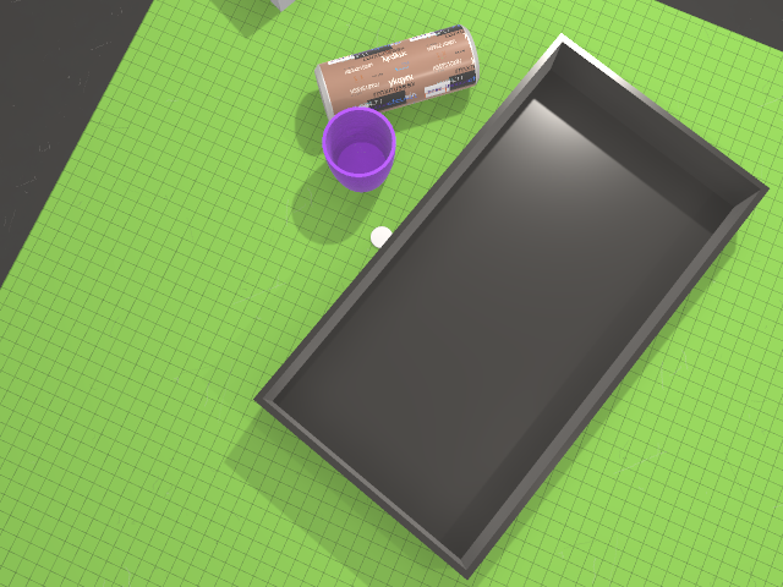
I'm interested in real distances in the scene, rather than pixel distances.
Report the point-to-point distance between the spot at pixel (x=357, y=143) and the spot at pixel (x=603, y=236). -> approx. 227 mm
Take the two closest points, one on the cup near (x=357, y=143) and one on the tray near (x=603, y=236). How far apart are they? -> approx. 39 mm
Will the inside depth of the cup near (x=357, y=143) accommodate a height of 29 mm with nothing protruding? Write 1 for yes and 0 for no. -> 1
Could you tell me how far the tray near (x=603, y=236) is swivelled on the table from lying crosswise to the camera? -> approx. 51°
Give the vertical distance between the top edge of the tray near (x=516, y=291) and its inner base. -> approx. 53 mm
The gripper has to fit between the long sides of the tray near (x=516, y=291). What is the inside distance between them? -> approx. 199 mm
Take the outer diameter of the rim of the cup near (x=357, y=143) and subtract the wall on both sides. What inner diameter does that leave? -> approx. 54 mm
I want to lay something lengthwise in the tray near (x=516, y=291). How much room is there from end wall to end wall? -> approx. 377 mm
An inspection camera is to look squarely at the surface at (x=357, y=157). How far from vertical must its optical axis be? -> approx. 0°
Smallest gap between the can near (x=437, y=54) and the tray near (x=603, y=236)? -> approx. 33 mm
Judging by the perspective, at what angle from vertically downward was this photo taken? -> approx. 10°
